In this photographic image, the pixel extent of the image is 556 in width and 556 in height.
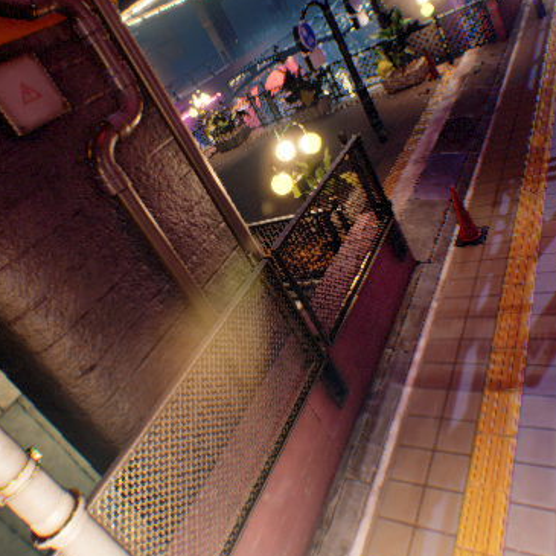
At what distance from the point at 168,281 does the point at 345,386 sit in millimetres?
2175

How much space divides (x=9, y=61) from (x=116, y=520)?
13942 millimetres

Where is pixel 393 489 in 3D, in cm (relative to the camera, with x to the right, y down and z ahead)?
(101, 183, 459)

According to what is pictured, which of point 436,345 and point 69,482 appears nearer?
point 436,345

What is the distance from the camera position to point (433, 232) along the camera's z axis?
23.9ft

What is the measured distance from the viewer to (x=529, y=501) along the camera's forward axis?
13.1 feet

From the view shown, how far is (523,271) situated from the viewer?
5883mm

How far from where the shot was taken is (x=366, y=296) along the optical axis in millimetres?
5742

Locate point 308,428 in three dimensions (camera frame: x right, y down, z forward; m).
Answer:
(0.27, 1.34, 4.66)

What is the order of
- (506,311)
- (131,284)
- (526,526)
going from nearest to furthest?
(526,526), (131,284), (506,311)

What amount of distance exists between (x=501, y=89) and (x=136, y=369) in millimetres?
9895

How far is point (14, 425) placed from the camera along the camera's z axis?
12656mm

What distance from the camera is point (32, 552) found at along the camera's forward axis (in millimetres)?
12903

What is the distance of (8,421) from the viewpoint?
494 inches

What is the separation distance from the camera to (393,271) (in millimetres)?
6361

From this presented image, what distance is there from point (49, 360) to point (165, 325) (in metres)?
1.24

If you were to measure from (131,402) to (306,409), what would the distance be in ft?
5.71

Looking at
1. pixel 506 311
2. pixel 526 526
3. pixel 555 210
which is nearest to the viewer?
pixel 526 526

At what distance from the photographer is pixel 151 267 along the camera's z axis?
17.1 feet

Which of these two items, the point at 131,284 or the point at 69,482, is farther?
the point at 69,482

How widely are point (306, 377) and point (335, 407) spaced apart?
0.82 metres

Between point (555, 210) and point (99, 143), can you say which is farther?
point (555, 210)

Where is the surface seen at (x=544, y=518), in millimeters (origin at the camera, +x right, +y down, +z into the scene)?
(1941, 1725, 3863)
